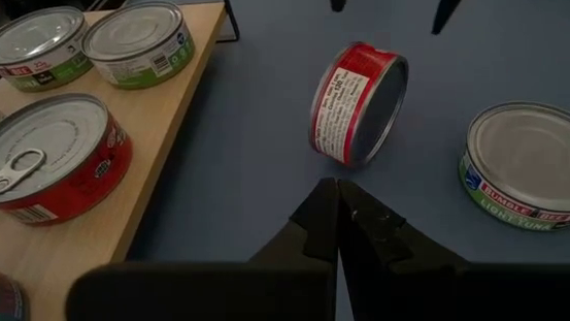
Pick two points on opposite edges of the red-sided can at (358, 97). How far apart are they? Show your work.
Physical span: about 7.6 cm
Edges: (333, 158), (379, 50)
Span in pixels = sqrt((379 - 333)^2 + (158 - 50)^2) = 117 px
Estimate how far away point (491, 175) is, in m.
0.206
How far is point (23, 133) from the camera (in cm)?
21.7
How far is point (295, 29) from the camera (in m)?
0.385
